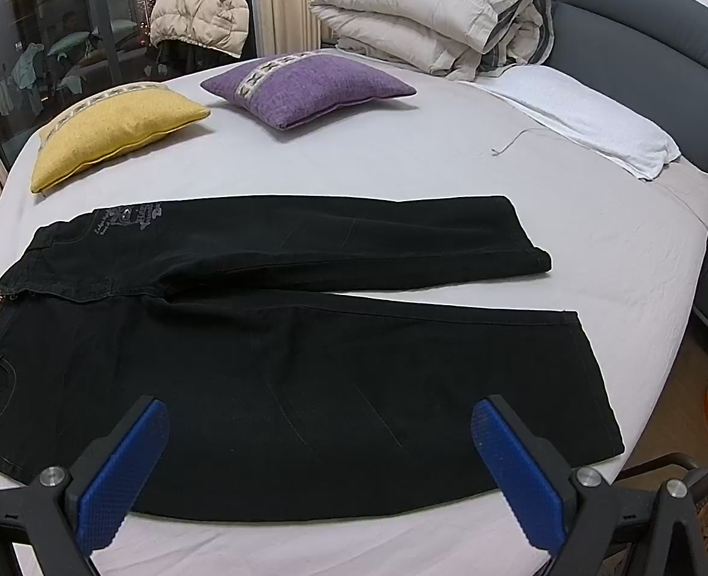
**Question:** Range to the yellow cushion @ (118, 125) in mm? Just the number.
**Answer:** 614

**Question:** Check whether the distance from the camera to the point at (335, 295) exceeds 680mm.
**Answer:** No.

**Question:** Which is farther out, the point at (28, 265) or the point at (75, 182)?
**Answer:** point at (75, 182)

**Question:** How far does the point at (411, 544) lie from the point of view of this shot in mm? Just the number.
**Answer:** 231

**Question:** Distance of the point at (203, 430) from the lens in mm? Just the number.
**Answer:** 280

